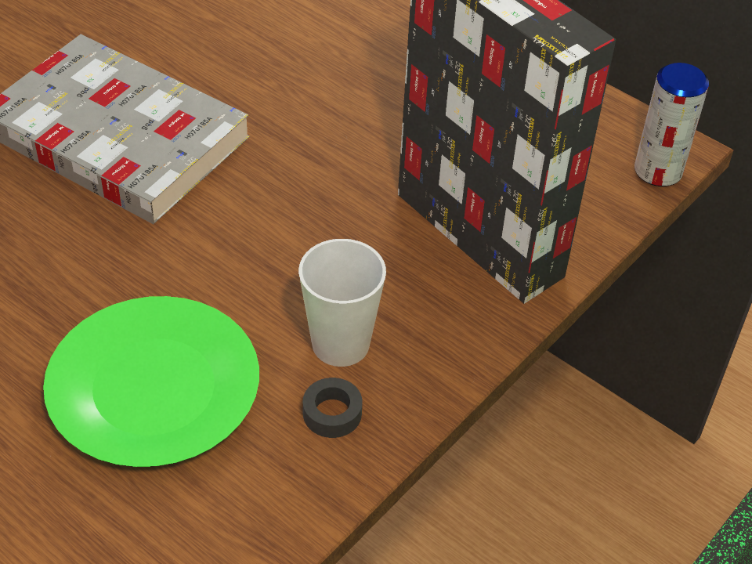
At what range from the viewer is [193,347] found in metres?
1.236

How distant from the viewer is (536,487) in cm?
214.9

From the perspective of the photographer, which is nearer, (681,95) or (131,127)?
(681,95)

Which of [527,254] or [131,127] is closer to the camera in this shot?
[527,254]

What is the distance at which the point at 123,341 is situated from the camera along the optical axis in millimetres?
1236

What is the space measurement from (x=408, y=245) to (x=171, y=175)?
257 millimetres

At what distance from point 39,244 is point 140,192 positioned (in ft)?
0.377

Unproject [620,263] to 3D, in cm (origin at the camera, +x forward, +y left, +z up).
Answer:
(133.6, -25.1, 1.9)

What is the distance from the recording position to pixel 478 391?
1.218 meters

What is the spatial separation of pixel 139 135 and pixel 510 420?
3.457ft

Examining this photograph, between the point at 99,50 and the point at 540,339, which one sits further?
the point at 99,50

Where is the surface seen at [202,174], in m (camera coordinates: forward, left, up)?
(1.393, 0.186, 0.115)

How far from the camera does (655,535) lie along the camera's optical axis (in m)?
2.096

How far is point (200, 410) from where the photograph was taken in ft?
3.896

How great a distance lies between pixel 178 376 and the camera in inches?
47.75

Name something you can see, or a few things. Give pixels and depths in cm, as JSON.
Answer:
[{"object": "cup", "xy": [341, 280], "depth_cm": 122.8}, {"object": "can", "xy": [670, 124], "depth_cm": 134.1}]

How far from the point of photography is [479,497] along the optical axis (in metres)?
2.132

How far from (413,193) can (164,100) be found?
301mm
